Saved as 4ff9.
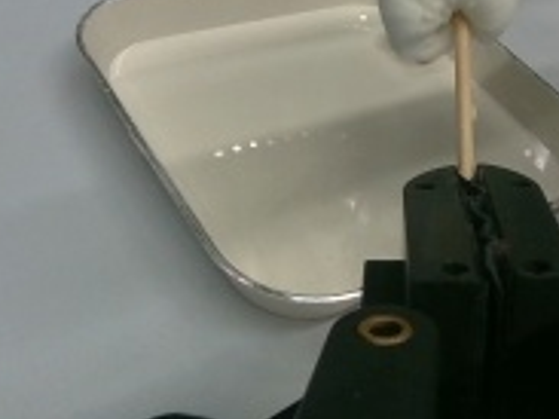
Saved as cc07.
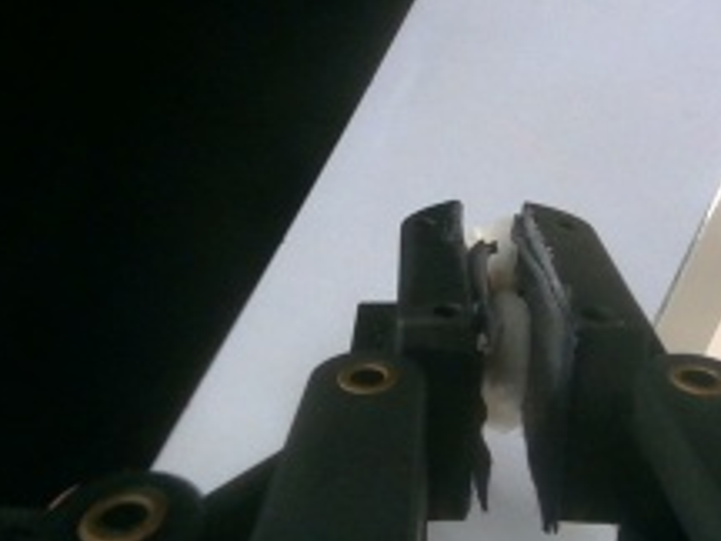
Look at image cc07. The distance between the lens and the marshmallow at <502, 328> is 10 cm.
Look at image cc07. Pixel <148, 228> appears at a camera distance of 88 cm.
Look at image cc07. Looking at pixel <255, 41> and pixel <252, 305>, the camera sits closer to pixel <252, 305>.
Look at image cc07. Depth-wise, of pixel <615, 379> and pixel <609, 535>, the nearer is pixel <615, 379>.
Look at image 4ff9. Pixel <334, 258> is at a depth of 20 cm.
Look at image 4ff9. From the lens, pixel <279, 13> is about 29 cm away.
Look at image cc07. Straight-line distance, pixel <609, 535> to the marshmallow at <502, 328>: 14 cm.
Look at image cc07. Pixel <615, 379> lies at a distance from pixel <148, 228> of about 85 cm.
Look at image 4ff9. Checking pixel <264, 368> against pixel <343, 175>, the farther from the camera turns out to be pixel <343, 175>.
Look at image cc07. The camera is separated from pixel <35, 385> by 90 cm.
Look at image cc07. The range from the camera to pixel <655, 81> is 28 cm.
